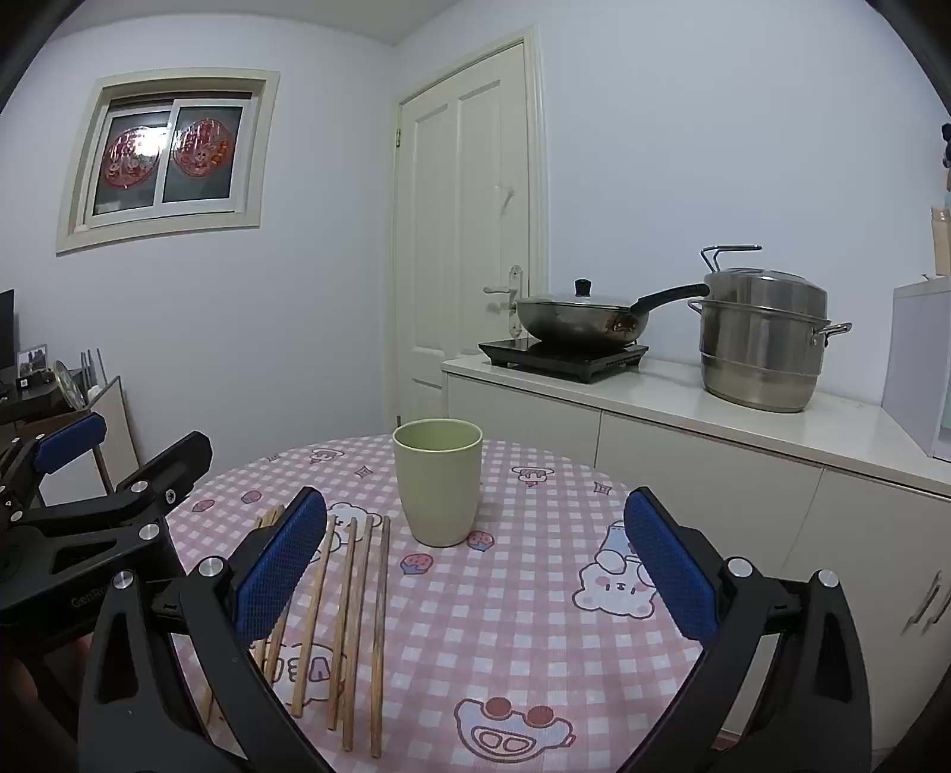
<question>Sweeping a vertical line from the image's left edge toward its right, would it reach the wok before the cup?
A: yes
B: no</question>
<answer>B</answer>
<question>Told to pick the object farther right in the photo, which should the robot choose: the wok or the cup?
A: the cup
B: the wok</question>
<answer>B</answer>
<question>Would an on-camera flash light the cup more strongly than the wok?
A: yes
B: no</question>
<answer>A</answer>
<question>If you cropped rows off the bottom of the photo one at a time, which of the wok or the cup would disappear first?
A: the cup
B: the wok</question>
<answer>A</answer>
